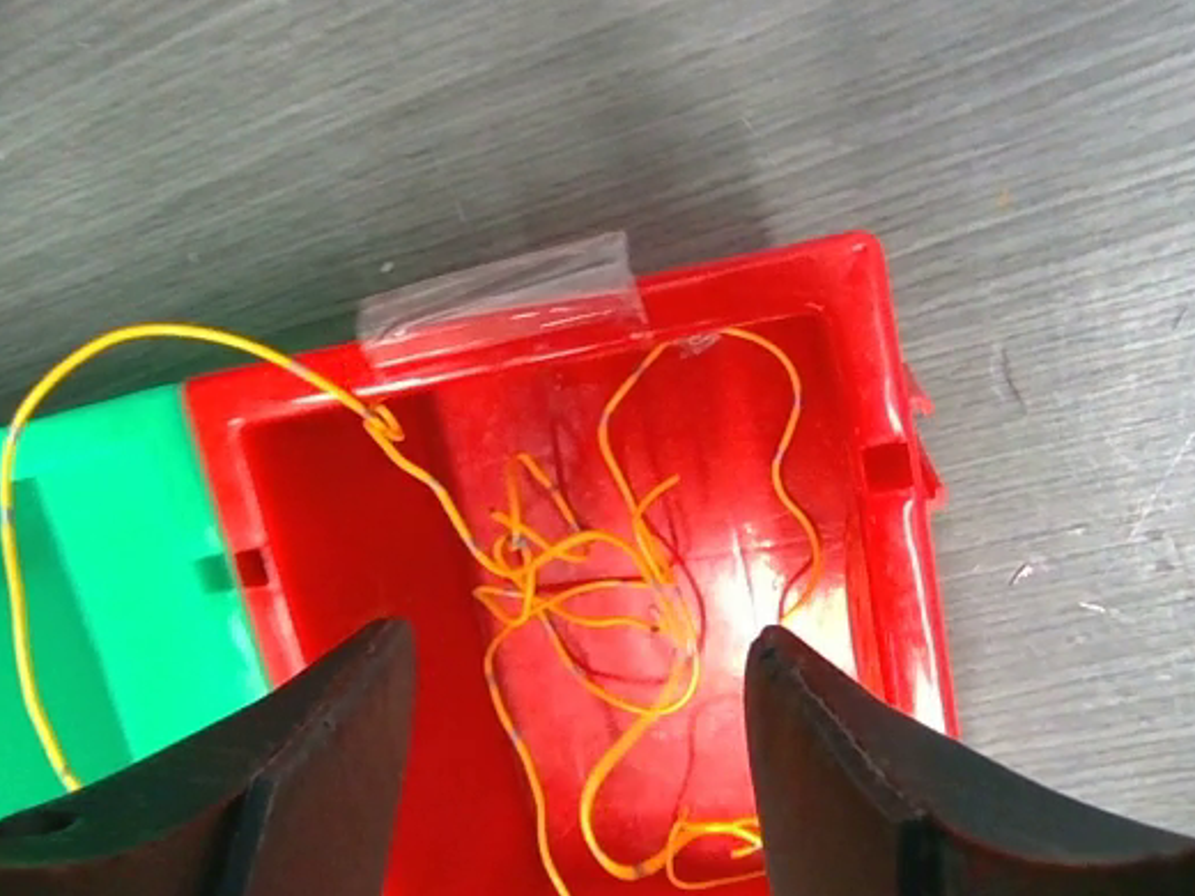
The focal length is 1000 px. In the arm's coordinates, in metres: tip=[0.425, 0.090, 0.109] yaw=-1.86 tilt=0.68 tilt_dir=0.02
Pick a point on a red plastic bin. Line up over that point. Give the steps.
Red plastic bin: pixel (350, 554)
Where the gripper would land: (671, 512)
Offset right in the image ~ -0.056 m
Offset up in the image ~ -0.001 m
Image right, in the arm's axes = (cos(yaw), sin(yaw)) = (cos(-1.86), sin(-1.86)) = (-0.285, -0.958)
Image up, in the arm's axes = (-sin(yaw), cos(yaw)) = (0.958, -0.285)
Move = offset right * image right + offset up * image up = -0.056 * (-0.285, -0.958) + (-0.001) * (0.958, -0.285) = (0.015, 0.054) m
Target = tip + move = (0.425, 0.090) + (0.015, 0.054) = (0.440, 0.144) m
Length of the move = sqrt(0.015**2 + 0.054**2) = 0.056 m
Lined up before the move (within 0.02 m)? 0.056 >= 0.02, so no
